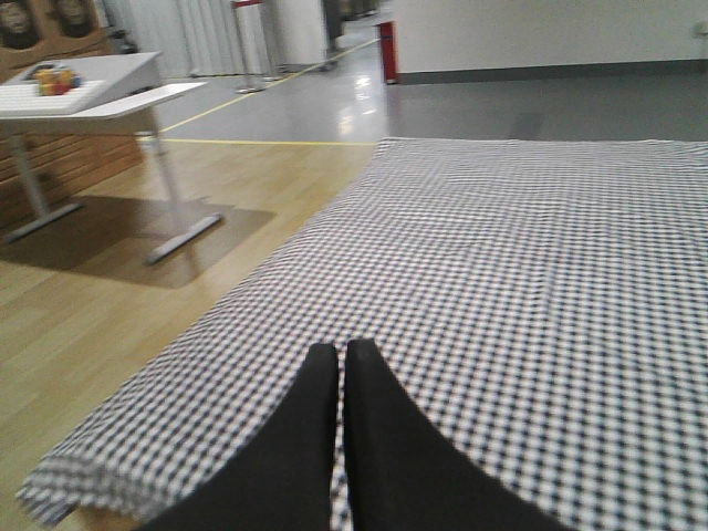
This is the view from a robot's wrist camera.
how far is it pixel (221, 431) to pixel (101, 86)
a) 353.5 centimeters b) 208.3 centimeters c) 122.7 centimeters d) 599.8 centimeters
b

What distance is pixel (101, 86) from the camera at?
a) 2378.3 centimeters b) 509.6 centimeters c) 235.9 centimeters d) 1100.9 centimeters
c

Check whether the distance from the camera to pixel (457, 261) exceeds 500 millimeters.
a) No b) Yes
b

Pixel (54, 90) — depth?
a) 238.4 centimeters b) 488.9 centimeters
a

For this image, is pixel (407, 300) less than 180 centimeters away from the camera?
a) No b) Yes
b

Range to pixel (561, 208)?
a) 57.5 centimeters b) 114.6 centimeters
b

